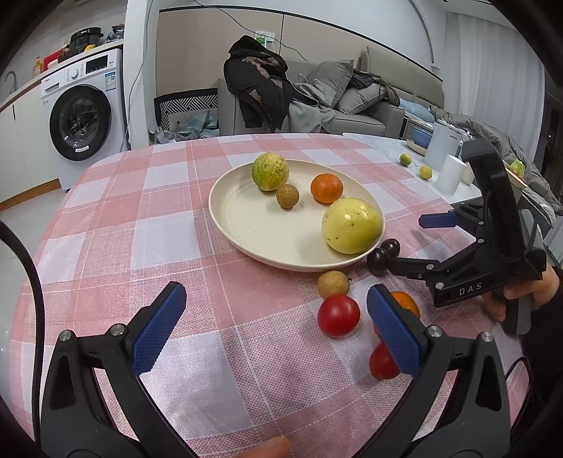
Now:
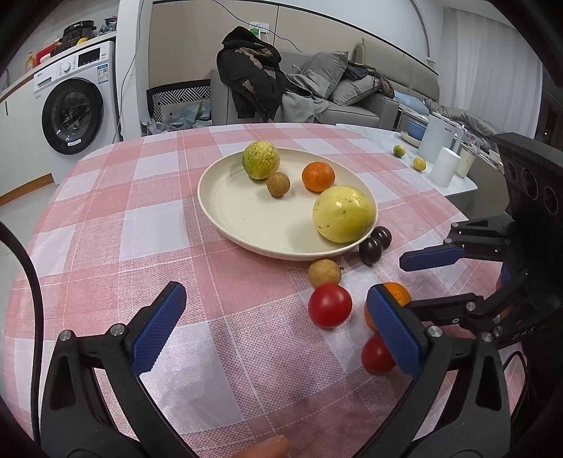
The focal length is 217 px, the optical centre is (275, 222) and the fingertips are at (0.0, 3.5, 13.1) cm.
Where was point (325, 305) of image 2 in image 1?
[333, 315]
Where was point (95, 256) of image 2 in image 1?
[106, 265]
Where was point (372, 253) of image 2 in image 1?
[379, 263]
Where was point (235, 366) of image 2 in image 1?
[245, 374]
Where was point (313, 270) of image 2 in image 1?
[322, 281]
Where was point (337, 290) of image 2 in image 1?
[346, 301]
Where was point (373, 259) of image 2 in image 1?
[381, 270]
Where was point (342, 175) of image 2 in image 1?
[349, 186]
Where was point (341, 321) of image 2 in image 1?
[349, 331]
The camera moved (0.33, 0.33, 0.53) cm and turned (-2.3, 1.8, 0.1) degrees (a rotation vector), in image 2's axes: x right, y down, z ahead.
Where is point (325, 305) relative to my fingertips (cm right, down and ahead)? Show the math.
Match in image 1: (333, 315)
Lens distortion: small
Corrected for the turn = (333, 315) rotated by (2.3, -1.8, -0.1) degrees = (325, 304)
Shift in y = 304 - 305 = -1 px, too small to triangulate
Depth by eye: about 15.1 cm
Right of the camera: about 3.7 cm
Down from the camera: about 6.2 cm
From the fingertips = (right, down, depth) - fingertips = (3.7, 6.2, 15.1) - (0.0, 3.5, 13.1) = (3.7, 2.7, 2.0) cm
Is that point where the fingertips would close? no
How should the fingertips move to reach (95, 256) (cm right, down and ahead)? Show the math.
Match in image 1: (106, 265)
Lens distortion: too large to triangulate
Depth by eye: about 18.2 cm
Right of the camera: about -20.7 cm
Down from the camera: about 3.9 cm
From the fingertips = (right, down, depth) - fingertips = (-20.7, 3.9, 18.2) - (0.0, 3.5, 13.1) = (-20.7, 0.4, 5.1) cm
Is that point where the fingertips would close? no
